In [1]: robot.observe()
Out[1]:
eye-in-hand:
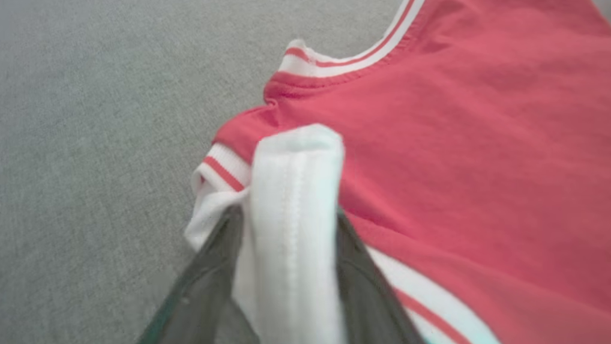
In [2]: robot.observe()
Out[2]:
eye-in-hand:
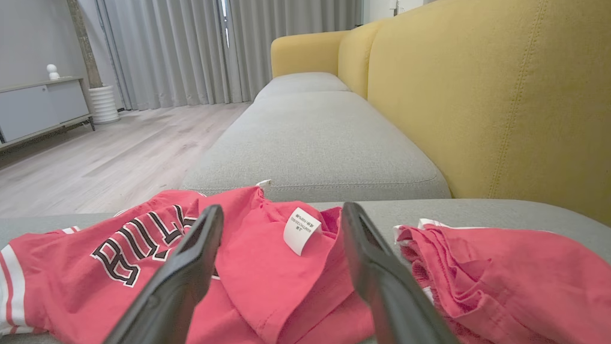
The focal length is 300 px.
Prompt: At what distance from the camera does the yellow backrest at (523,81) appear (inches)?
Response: 18.6 inches

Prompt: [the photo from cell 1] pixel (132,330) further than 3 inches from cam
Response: yes

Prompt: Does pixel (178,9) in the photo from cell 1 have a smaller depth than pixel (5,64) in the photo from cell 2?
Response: yes

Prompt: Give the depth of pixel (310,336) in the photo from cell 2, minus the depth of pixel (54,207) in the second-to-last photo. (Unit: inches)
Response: 2.6 inches

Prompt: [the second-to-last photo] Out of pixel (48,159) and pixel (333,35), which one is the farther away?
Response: pixel (333,35)

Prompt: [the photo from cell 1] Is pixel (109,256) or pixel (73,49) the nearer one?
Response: pixel (109,256)

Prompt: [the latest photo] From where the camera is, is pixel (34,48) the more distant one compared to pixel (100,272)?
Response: yes

